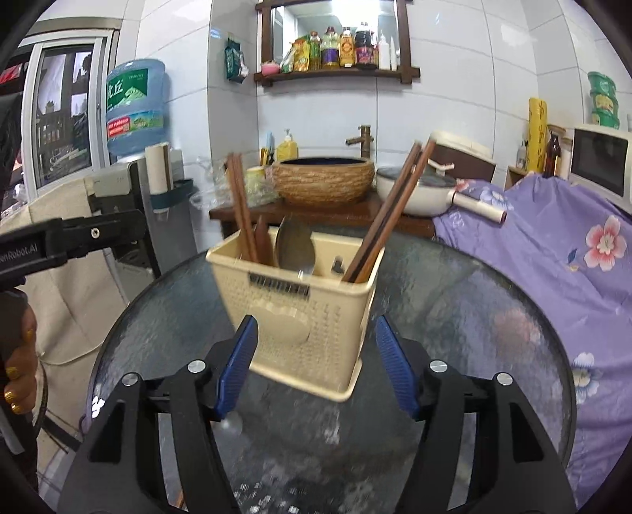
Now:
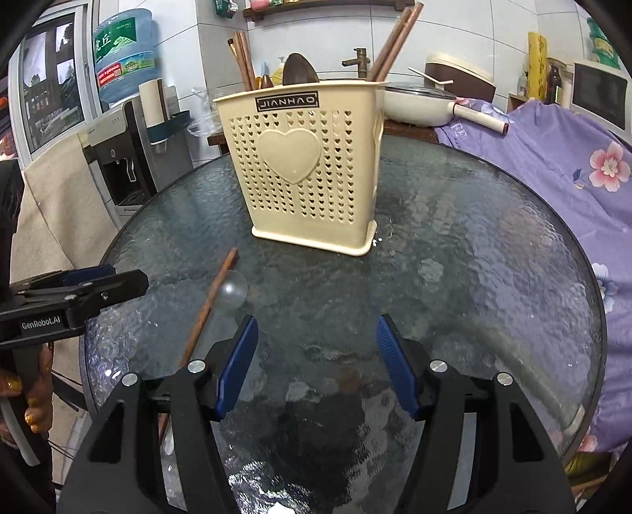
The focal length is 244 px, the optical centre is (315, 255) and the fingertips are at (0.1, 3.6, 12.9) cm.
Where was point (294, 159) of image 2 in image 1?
[284, 332]
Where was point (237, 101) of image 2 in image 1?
[232, 272]
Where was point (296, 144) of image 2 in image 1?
[287, 322]
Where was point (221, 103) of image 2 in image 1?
[216, 267]
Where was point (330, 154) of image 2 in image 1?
[319, 333]
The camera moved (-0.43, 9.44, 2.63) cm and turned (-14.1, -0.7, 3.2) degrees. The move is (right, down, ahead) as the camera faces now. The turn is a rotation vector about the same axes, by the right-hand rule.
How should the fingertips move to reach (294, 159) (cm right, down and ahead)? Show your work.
Match in image 1: (284, 332)
Lens distortion: too large to triangulate
Estimated depth ≈ 18.9 cm
Right of the camera ≈ -1.8 cm
Down from the camera ≈ -7.9 cm
From the fingertips = (right, down, depth) − fingertips = (-1.8, -7.9, 18.9) − (0.1, 3.6, 12.9) = (-1.9, -11.5, 6.0) cm
Between the fingers? no
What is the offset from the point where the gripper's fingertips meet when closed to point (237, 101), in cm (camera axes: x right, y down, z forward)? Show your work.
Match in image 1: (232, 272)
Lens distortion: too large to triangulate
Estimated depth ≈ 16.6 cm
Right of the camera ≈ -6.5 cm
Down from the camera ≈ -12.9 cm
From the fingertips = (right, down, depth) − fingertips = (-6.5, -12.9, 16.6) − (0.1, 3.6, 12.9) = (-6.6, -16.5, 3.7) cm
Between the fingers? no
